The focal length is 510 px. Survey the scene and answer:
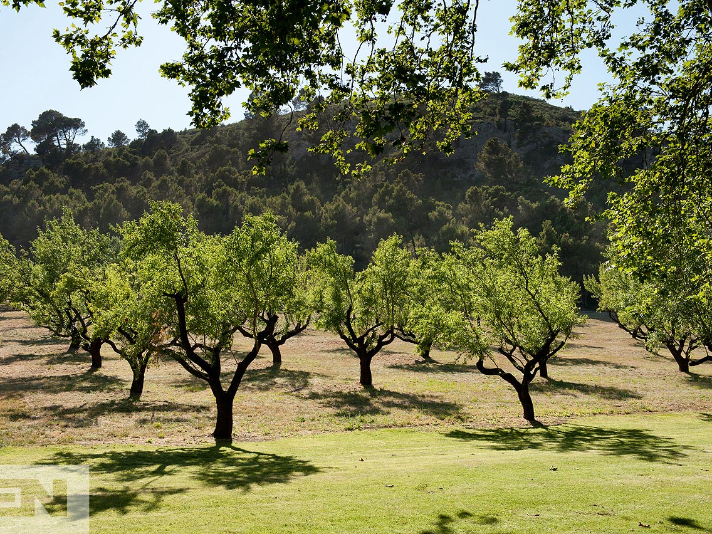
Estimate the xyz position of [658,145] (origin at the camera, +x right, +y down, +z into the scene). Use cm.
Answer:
(781, -315, 1308)

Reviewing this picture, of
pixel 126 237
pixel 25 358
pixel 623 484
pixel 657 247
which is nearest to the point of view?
pixel 623 484

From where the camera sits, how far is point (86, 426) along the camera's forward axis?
76.4 feet

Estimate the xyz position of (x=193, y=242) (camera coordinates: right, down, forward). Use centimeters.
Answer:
(-684, -104, 2156)

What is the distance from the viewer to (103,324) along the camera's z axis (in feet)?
92.6

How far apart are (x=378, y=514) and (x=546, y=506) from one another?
3.12 meters

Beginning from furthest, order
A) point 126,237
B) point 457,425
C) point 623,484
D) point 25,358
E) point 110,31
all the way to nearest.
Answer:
point 25,358 → point 457,425 → point 126,237 → point 623,484 → point 110,31

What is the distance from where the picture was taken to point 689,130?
42.0ft

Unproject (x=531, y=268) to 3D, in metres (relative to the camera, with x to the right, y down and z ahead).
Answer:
(10.12, 0.09, 29.21)

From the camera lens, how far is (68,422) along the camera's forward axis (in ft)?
78.3

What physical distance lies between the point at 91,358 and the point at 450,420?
32.9 m

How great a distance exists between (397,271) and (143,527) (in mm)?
30032

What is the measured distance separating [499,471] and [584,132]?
9.40 m

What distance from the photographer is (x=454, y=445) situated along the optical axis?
1936cm

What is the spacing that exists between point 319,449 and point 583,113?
47.4 feet

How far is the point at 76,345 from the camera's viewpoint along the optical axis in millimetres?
49297

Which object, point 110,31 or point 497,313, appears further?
point 497,313

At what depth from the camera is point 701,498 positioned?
968 cm

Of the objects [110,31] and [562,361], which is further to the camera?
[562,361]

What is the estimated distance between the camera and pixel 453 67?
33.8 feet

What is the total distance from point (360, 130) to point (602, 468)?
1106 cm

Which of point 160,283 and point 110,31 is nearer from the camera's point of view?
point 110,31

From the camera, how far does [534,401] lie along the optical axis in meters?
31.7
